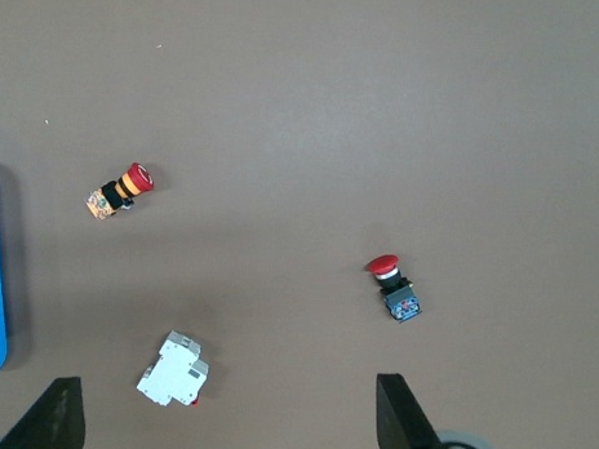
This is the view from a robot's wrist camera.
If the goal is to get the white circuit breaker farther from the photo's vertical midline, should I tap its left or right side? Right
To move the white circuit breaker away from the middle of the image, do I slide it right or left? Left
